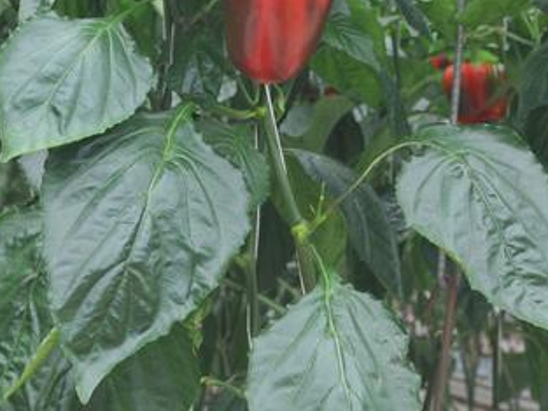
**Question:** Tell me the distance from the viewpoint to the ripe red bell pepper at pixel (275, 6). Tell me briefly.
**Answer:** Somewhere near 4.2ft.

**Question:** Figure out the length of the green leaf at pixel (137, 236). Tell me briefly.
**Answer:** Looks like 0.6ft.

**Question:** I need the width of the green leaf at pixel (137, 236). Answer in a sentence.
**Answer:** It measures about 0.4ft.

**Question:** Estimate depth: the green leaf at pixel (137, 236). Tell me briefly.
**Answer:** 4.0ft.

